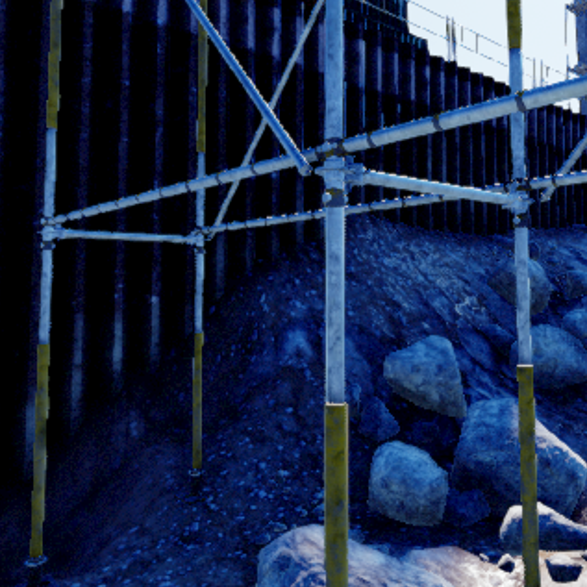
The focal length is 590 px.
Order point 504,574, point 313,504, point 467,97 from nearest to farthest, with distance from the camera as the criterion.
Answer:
point 504,574
point 313,504
point 467,97

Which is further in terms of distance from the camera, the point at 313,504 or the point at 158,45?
the point at 158,45

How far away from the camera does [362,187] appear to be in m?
11.1

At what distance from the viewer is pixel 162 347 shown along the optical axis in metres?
8.91

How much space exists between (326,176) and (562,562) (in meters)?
3.27

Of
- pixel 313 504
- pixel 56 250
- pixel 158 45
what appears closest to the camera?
pixel 313 504

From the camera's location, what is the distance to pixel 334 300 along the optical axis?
253 centimetres

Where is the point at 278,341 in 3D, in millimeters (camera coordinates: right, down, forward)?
(-151, 640, 8689)

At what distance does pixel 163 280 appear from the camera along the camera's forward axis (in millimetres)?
8910

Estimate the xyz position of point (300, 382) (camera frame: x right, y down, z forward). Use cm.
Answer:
(16, 114, 812)

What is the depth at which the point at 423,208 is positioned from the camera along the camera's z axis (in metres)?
12.2

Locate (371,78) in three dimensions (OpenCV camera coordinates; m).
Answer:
(1.57, -4.29, 11.29)

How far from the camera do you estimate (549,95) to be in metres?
1.69

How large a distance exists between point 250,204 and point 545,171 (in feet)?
31.3

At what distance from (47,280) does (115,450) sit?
117 inches

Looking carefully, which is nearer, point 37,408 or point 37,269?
point 37,408

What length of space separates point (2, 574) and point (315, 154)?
248 inches

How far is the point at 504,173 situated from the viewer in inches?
550

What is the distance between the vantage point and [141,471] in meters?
7.51

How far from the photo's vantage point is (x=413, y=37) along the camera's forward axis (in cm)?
1730

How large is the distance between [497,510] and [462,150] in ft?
30.7

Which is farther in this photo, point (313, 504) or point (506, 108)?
point (313, 504)

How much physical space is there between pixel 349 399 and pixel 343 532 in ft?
16.6
